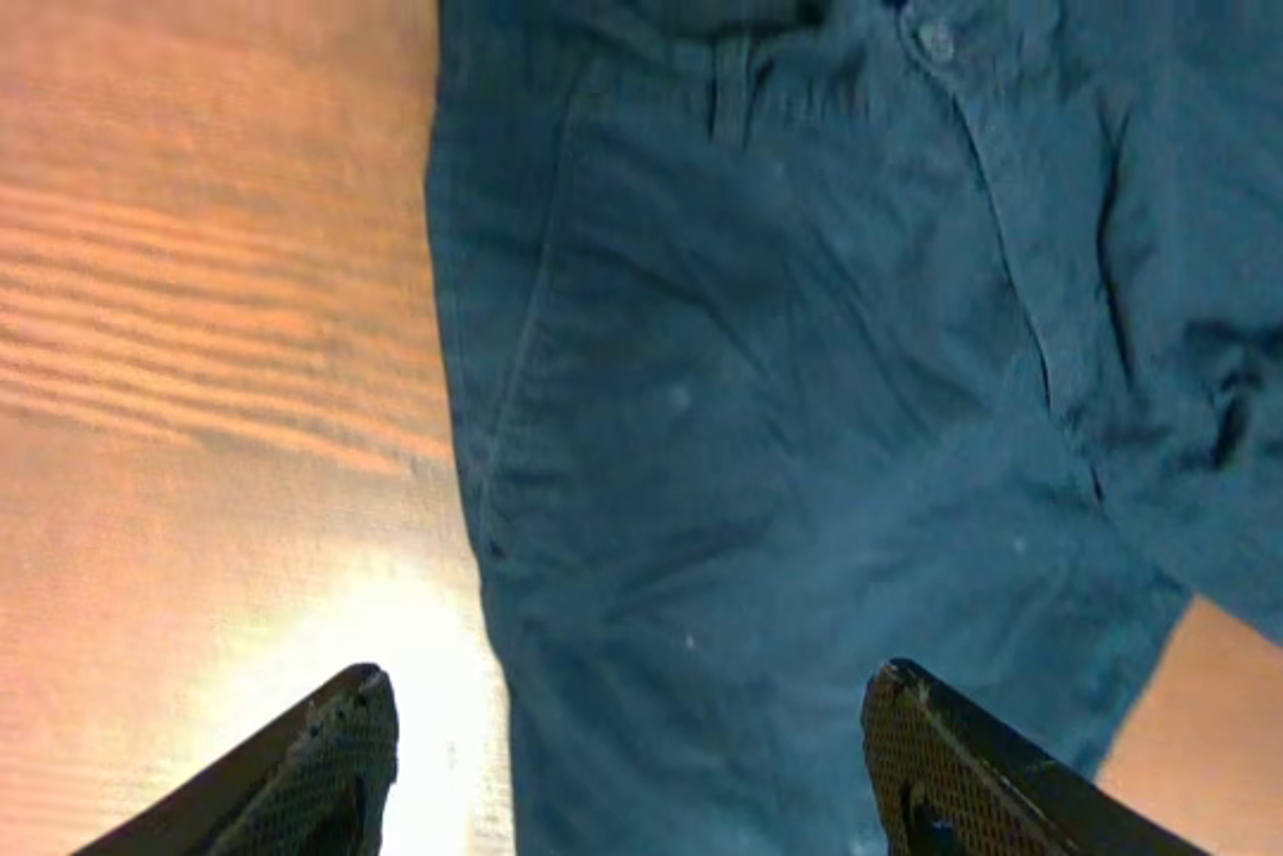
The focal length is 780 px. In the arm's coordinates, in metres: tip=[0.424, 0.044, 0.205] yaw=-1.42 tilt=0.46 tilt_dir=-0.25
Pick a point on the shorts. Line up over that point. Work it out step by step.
Shorts: pixel (818, 429)
Going straight down, the gripper lands at: (528, 497)
Offset right in the image: about 0.117 m
Offset up in the image: about 0.028 m
Image right, in the arm's axes = (cos(yaw), sin(yaw)) = (cos(-1.42), sin(-1.42)) = (0.150, -0.989)
Image up, in the arm's axes = (-sin(yaw), cos(yaw)) = (0.989, 0.150)
Move = offset right * image right + offset up * image up = 0.117 * (0.150, -0.989) + 0.028 * (0.989, 0.150) = (0.045, -0.112) m
New position = tip + move = (0.424, 0.044) + (0.045, -0.112) = (0.469, -0.068) m
Length of the move = sqrt(0.045^2 + (-0.112)^2) = 0.121 m
Lined up before the move (within 0.02 m)? 0.121 >= 0.02, so no
